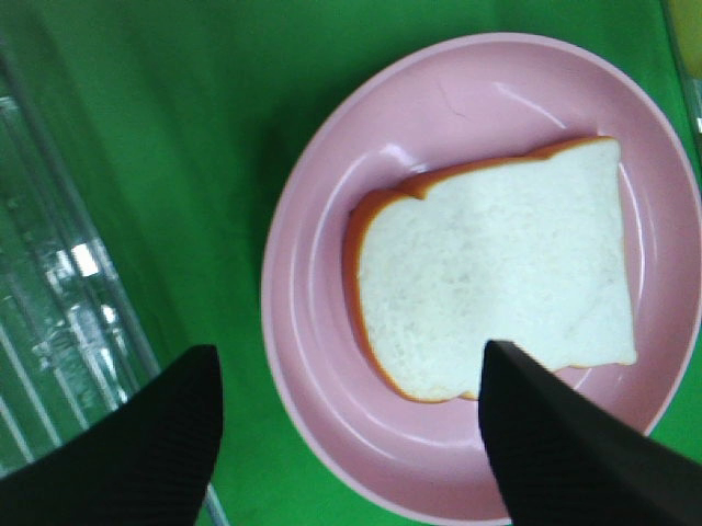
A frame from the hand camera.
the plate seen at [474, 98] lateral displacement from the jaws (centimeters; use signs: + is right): 5.6
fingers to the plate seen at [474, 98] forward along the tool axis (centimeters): 14.0
